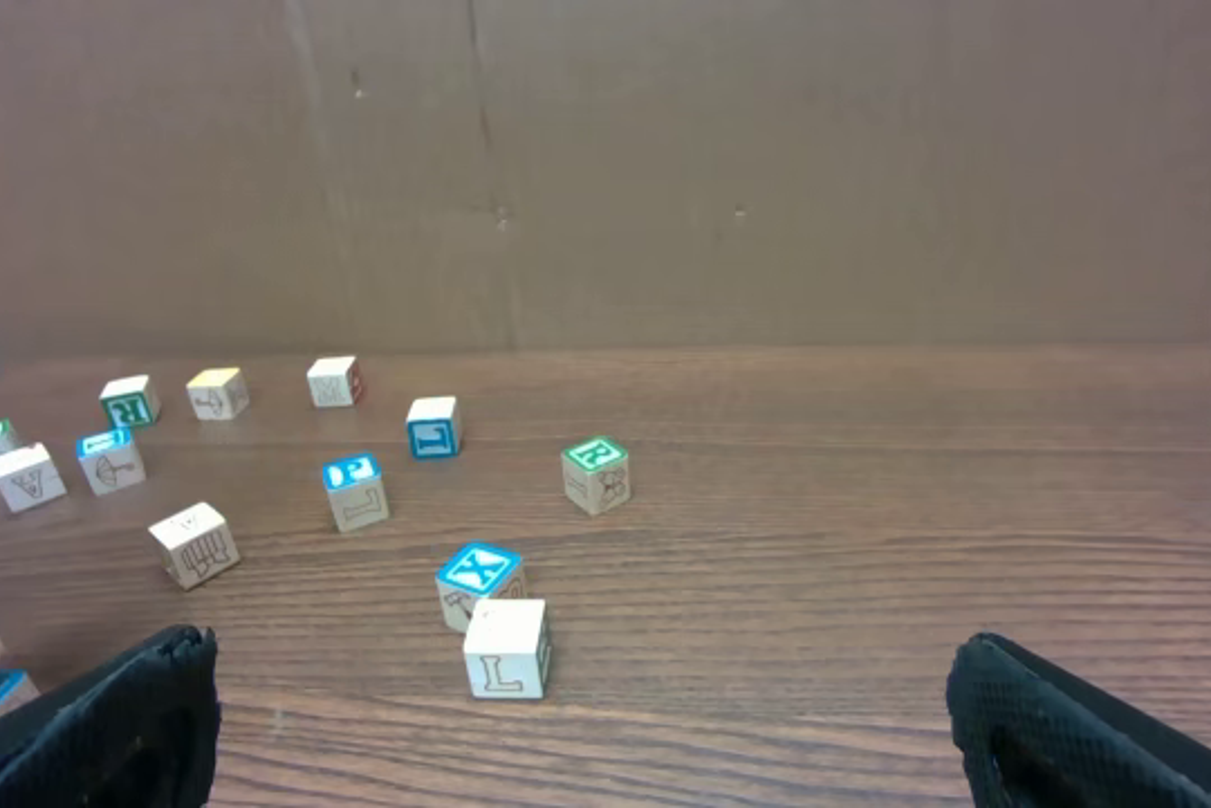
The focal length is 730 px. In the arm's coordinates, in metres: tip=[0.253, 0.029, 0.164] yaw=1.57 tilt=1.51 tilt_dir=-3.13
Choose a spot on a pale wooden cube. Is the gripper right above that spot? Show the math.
Pale wooden cube: at (507, 638)
Going straight down, the gripper lands: below the image
Gap right in the image: about -0.051 m
Gap up in the image: about 0.150 m
Image right, in the arm's axes = (cos(yaw), sin(yaw)) = (cos(1.57), sin(1.57)) = (0.001, 1.000)
Image up, in the arm's axes = (-sin(yaw), cos(yaw)) = (-1.000, 0.001)
Move = gap right * image right + gap up * image up = -0.051 * (0.001, 1.000) + 0.150 * (-1.000, 0.001) = (-0.150, -0.051) m
New position = tip + move = (0.253, 0.029) + (-0.150, -0.051) = (0.103, -0.022) m
Distance to move = sqrt((-0.150)^2 + (-0.051)^2) = 0.158 m
Lined up (within 0.02 m)? 0.158 >= 0.02, so no
